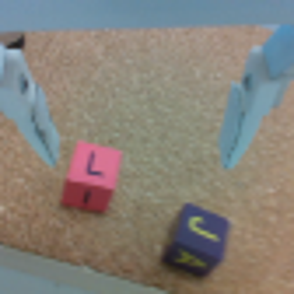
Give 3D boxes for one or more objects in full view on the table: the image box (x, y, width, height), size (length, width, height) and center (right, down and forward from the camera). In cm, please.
1. purple letter cube: [164, 203, 64, 73], [3.6, 3.4, 3.5], [3.4, 6.9, 26.8] cm
2. pink letter cube: [63, 140, 59, 70], [5.3, 3.7, 3.5], [-4.0, 1.9, 28.3] cm

